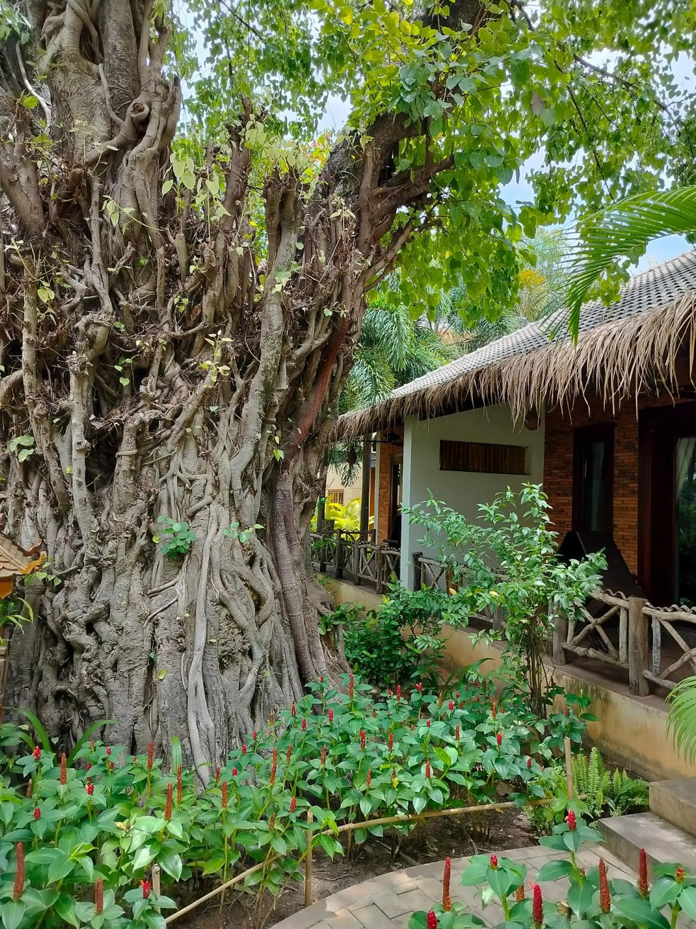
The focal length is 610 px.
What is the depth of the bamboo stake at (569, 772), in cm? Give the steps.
Edges: (566, 736), (570, 799)
True span ≈ 29.8 cm
Span in pixels = sqrt((570 - 566)^2 + (799 - 736)^2) = 63 px
Distance from the camera = focal length * true span / span in pixels = 610 * 29.8 / 63 = 288.5 cm
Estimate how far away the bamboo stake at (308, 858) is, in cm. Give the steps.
Edges: (308, 810), (308, 906)
True span ≈ 38.5 cm
Span in pixels = 906 - 810 = 96 px
Distance from the camera = focal length * true span / span in pixels = 610 * 38.5 / 96 = 244.6 cm
